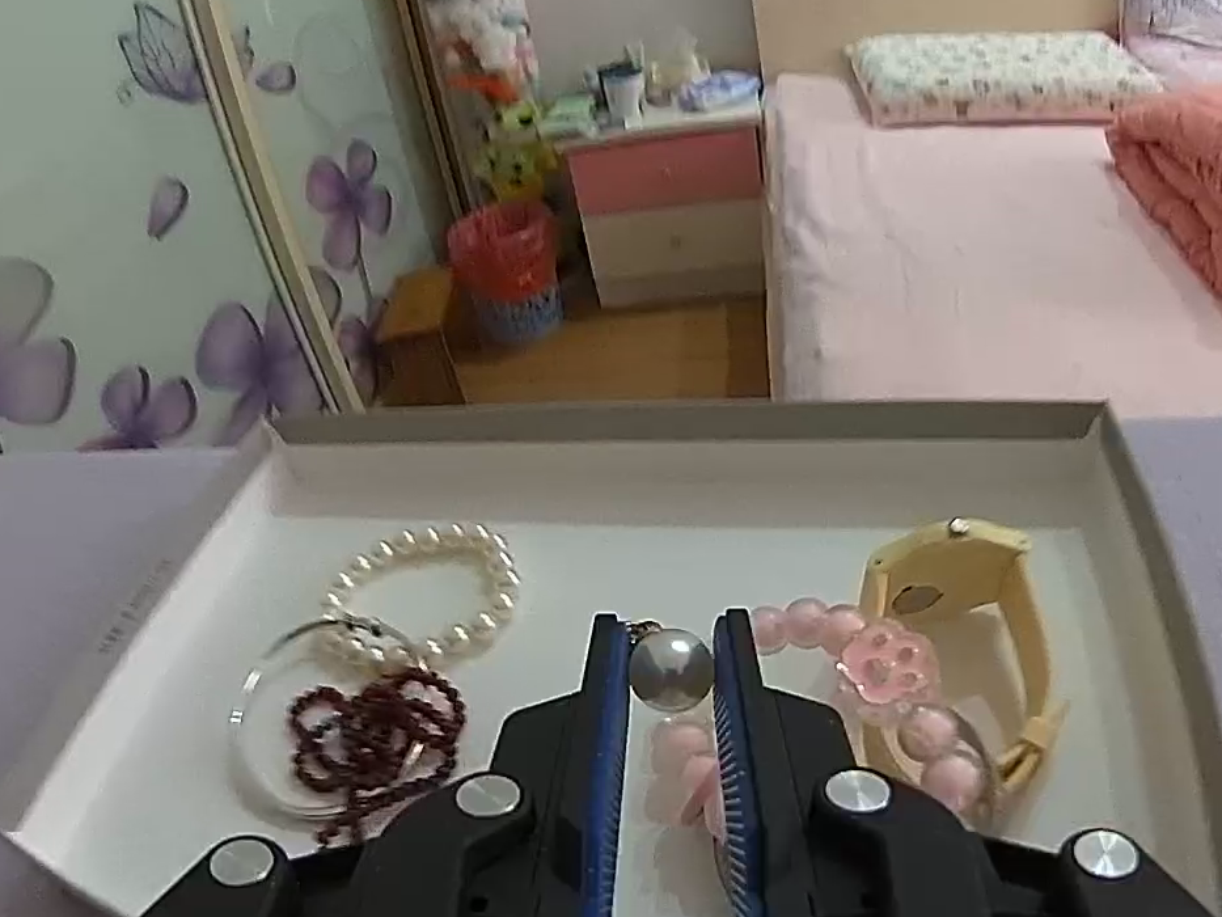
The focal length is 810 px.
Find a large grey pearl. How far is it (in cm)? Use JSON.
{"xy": [671, 670], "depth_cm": 12.4}
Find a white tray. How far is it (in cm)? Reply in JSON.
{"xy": [1166, 582], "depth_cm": 18.1}
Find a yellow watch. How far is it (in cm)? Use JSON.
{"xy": [950, 582], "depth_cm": 20.4}
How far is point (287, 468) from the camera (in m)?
0.312
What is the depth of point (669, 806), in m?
0.187
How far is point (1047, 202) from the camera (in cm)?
113.8
